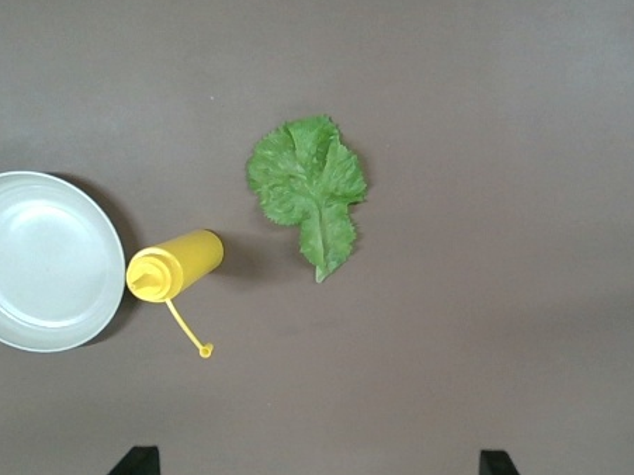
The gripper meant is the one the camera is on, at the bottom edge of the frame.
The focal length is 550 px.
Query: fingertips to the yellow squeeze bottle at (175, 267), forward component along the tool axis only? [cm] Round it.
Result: The yellow squeeze bottle at (175, 267): 31cm.
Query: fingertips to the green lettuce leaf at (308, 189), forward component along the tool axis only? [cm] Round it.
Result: The green lettuce leaf at (308, 189): 42cm.
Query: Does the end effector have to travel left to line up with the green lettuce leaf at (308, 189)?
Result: Yes
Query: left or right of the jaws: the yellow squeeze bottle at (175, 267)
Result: Should be left.
